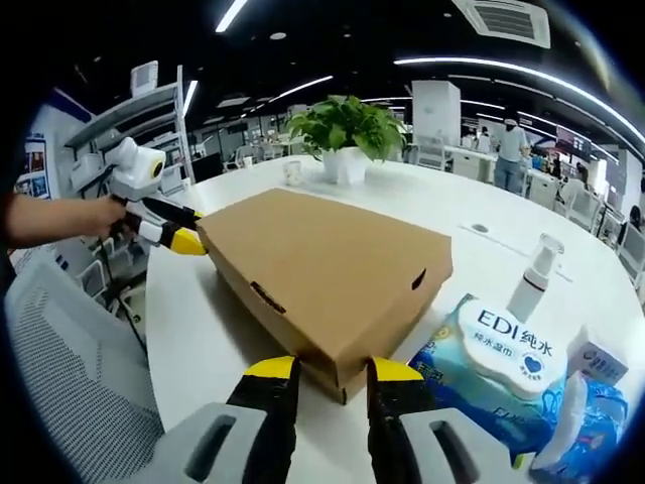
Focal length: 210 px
A string stretched from pixel (233, 141) to the box at (323, 262) would measure 6770 millimetres.
With the box at (323, 262) set to zero depth, pixel (169, 135) sits at 1129 millimetres.
Measured in 3D, the distance from pixel (315, 268) to pixel (169, 135) is 2204 millimetres.
